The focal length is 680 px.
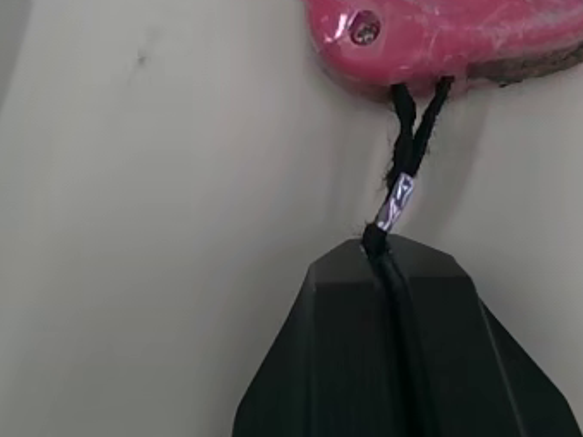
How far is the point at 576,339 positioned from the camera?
92 mm

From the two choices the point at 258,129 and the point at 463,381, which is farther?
the point at 258,129

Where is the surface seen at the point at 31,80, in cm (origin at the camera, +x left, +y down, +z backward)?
(4.2, -2.3, -11.0)

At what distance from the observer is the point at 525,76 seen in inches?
3.97

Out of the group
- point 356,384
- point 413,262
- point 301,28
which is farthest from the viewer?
point 301,28

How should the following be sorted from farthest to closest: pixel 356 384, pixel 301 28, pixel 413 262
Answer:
1. pixel 301 28
2. pixel 413 262
3. pixel 356 384

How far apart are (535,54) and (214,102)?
4.9 cm

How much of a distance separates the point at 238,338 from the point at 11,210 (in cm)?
4.1

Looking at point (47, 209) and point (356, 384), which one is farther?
point (47, 209)

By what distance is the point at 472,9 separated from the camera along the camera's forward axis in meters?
0.094

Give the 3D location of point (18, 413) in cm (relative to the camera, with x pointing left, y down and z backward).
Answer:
(3.9, 2.8, -9.9)

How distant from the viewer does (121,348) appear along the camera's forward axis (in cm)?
9.9

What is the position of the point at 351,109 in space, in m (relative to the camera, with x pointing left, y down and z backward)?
(-0.009, -0.017, -0.104)

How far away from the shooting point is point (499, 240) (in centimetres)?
9.7

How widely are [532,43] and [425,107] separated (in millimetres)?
18

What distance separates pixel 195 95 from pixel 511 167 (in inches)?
1.97

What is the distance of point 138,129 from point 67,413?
0.043 meters

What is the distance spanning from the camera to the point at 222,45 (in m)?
0.109

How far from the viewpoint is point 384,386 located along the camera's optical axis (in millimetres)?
64

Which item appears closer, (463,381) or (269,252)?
(463,381)

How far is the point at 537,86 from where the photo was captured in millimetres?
101

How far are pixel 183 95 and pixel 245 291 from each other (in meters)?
0.033

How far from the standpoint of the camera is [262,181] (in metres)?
0.103
